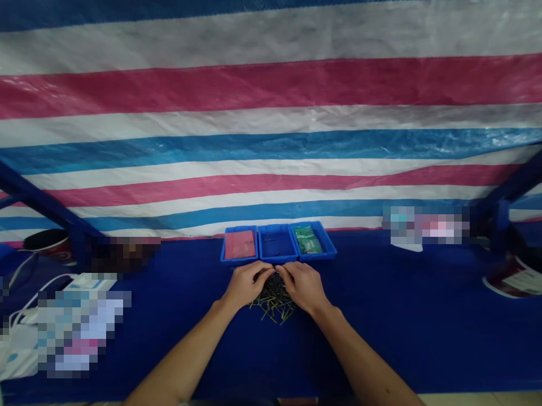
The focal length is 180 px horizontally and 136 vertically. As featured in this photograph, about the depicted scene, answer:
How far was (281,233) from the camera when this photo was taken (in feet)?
1.84

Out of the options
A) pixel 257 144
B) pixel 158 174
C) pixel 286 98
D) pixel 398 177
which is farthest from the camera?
pixel 398 177

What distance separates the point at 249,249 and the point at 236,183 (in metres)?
0.24

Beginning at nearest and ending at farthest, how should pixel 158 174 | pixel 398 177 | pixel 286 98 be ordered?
1. pixel 286 98
2. pixel 158 174
3. pixel 398 177

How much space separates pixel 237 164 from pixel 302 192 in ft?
0.67

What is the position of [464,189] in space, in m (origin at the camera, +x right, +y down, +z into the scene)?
(0.504, -0.047, 0.478)

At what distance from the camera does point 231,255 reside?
0.46m

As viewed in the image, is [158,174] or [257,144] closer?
[257,144]

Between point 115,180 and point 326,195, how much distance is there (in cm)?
54.5

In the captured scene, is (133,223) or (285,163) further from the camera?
(133,223)

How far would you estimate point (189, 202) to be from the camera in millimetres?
485

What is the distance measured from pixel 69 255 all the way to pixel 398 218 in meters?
0.98

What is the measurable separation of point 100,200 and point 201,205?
251 millimetres

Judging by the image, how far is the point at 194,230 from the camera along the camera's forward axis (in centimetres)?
54.9

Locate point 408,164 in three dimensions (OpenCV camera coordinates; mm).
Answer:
(306, -114, 403)

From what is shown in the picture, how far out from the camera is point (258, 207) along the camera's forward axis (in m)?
0.54

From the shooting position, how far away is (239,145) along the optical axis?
38.5 centimetres

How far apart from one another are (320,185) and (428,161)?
0.768 feet

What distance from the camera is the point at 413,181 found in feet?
1.57

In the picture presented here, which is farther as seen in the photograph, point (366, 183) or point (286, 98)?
point (366, 183)

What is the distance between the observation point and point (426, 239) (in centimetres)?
45.9

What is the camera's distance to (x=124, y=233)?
0.53 m

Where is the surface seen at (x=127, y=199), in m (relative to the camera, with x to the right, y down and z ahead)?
(-0.377, -0.011, 0.452)
